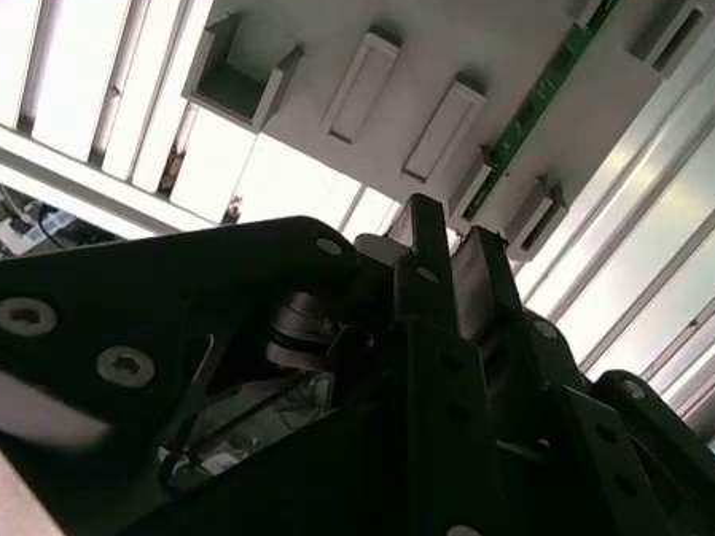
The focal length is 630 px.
Input: Which one's further back, the ram at (548, 85) or pixel (468, 463)?
a) pixel (468, 463) b) the ram at (548, 85)
Output: b
Input: From this vantage point, how far off is pixel (578, 34)?
a) 6 in b) 11 in c) 20 in
Output: b
Input: pixel (639, 409) further than 7 in from cam
a) Yes b) No
Output: b
